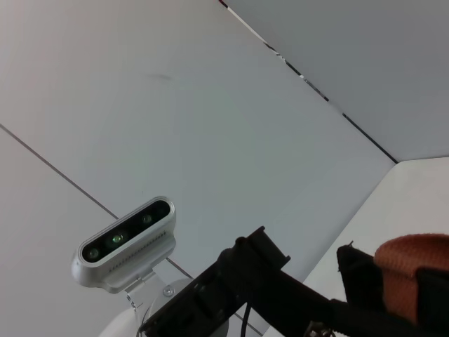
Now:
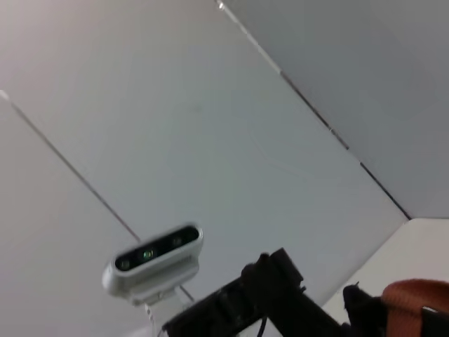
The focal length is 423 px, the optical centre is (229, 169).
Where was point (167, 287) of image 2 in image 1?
[144, 269]
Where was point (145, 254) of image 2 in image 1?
[114, 239]
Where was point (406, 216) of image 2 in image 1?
[393, 160]
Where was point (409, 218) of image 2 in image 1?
[396, 162]
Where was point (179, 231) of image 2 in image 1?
[148, 208]
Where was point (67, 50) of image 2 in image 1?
[17, 31]
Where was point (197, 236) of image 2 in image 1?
[168, 212]
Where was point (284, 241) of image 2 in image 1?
[271, 201]
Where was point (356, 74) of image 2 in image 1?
[325, 17]
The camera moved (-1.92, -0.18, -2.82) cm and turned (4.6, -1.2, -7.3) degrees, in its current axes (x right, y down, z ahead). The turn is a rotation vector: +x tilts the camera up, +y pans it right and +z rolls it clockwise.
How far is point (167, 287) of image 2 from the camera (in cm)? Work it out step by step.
Same point in image 1: (144, 269)
Lens distortion: small
Without the rotation = (144, 269) rotated by (-4.6, 1.2, 7.3) degrees = (137, 294)
Parallax in x = 137 - 167 = -30 px
Pixels from centre = 137 - 229 = -92 px
Depth = (focal length * move right - pixels from centre * move ahead) / parallax = (423 * (-1.92) - (-92) * (-2.82)) / (-30) = (-812.16 - 259.44) / (-30) = -1071.6 / (-30) = 35.7 cm
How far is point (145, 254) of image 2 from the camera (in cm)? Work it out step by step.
Same point in image 1: (114, 239)
Lens distortion: small
Without the rotation = (114, 239) rotated by (-4.6, 1.2, 7.3) degrees = (112, 259)
Parallax in x = 112 - 145 = -33 px
Pixels from centre = 112 - 229 = -117 px
Depth = (focal length * move right - pixels from centre * move ahead) / parallax = (423 * (-1.92) - (-117) * (-2.82)) / (-33) = (-812.16 - 329.94) / (-33) = -1142.1 / (-33) = 34.6 cm
